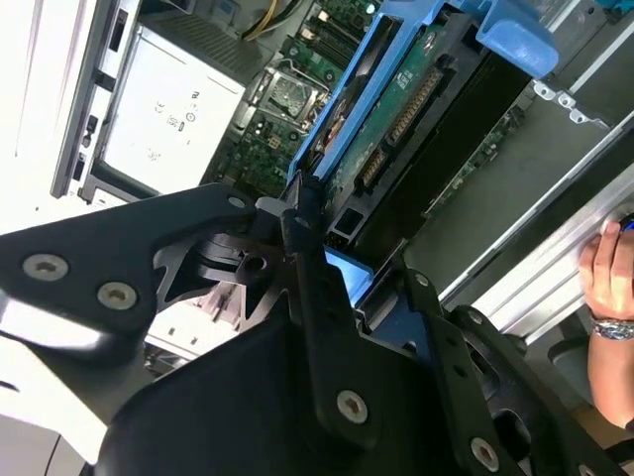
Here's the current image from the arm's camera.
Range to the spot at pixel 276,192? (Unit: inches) approx. 18.8 in
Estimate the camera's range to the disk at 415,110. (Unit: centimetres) approx. 11.2 cm
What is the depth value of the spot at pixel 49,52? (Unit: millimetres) approx. 422 mm
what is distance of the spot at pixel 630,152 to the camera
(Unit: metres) approx. 0.271 m
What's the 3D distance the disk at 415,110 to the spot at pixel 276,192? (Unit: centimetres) approx. 37.3 cm
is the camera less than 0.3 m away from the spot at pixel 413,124 yes
